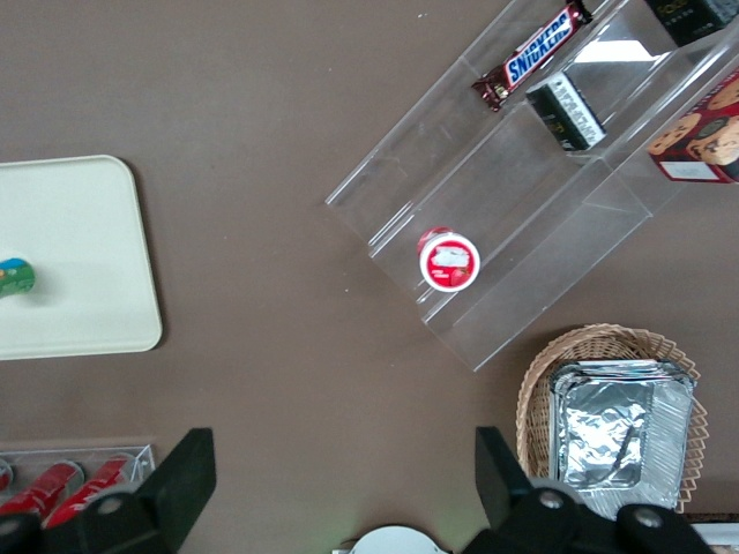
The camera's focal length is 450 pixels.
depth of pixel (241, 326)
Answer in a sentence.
Relative to the camera, pixel (241, 326) sits at a depth of 61.5cm.
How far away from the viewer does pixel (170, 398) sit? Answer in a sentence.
From the lens, pixel (170, 398) is about 64.3cm away.
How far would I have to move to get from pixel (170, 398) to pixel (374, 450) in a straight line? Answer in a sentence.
The 3D distance between pixel (170, 398) and pixel (374, 450) comes to 30.7cm.
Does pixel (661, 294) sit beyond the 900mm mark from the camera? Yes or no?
no
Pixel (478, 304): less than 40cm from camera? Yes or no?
no
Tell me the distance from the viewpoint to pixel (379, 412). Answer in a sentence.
Relative to the camera, pixel (379, 412) sits at a depth of 63.9cm.
